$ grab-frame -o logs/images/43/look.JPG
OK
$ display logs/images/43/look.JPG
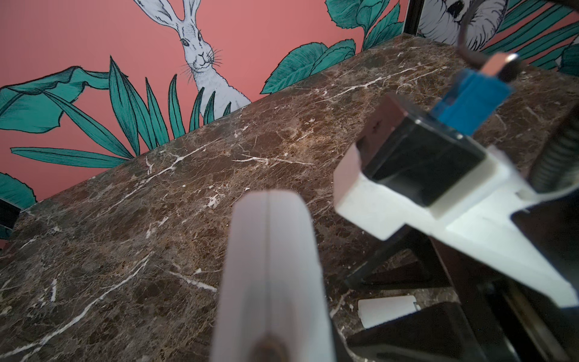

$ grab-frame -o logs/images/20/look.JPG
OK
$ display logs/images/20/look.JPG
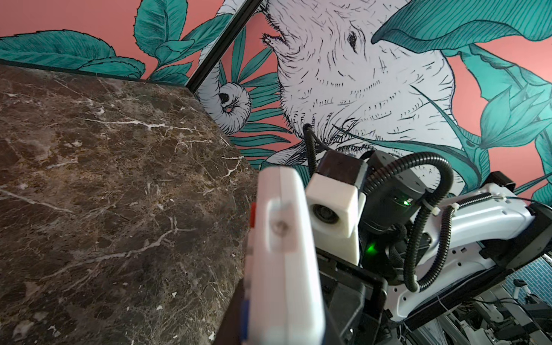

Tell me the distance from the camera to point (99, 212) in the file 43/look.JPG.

The camera's distance to point (99, 212) in the file 43/look.JPG comes out to 40.4cm.

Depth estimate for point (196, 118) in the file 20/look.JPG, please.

Point (196, 118) in the file 20/look.JPG lies at roughly 75.6cm from the camera.

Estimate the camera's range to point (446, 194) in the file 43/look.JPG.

By my estimate, point (446, 194) in the file 43/look.JPG is 7.2cm from the camera.

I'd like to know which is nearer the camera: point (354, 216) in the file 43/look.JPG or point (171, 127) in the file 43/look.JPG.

Of point (171, 127) in the file 43/look.JPG and point (354, 216) in the file 43/look.JPG, the one nearer the lens is point (354, 216) in the file 43/look.JPG.

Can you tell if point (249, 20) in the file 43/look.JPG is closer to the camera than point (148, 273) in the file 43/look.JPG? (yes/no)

no

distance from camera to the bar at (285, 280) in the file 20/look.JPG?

Looking through the camera, the bar at (285, 280) in the file 20/look.JPG is about 5.8cm away.

